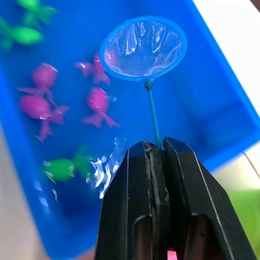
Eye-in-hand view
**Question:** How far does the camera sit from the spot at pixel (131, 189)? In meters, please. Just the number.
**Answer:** 0.061

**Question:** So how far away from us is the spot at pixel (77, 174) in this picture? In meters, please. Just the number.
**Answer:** 0.182

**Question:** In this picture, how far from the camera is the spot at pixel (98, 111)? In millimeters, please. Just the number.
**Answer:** 204

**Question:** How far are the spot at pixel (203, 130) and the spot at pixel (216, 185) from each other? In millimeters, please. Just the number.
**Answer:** 167

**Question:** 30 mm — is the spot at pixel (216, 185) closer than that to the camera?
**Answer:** Nope.

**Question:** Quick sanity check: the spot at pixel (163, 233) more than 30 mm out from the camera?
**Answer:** Yep.

